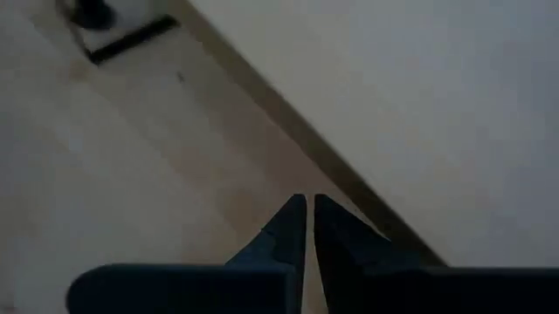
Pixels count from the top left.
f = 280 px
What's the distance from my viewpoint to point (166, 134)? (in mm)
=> around 205 millimeters
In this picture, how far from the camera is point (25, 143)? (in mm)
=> around 178 millimeters
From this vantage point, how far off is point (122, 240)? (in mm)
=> around 175 millimeters
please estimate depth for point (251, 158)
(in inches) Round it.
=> around 9 inches
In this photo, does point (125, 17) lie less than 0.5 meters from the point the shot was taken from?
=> yep
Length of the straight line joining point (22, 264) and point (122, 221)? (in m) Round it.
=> around 0.05 meters
